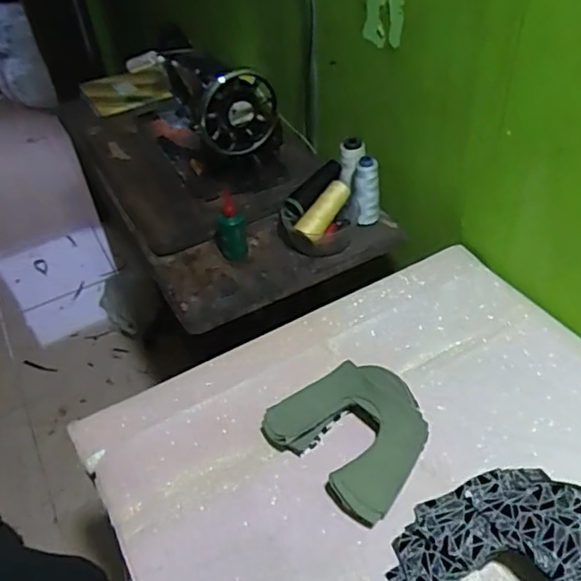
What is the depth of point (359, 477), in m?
0.638
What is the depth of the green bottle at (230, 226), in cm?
92.1
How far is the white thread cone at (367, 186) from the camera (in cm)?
94.5
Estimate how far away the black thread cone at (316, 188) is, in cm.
95.4
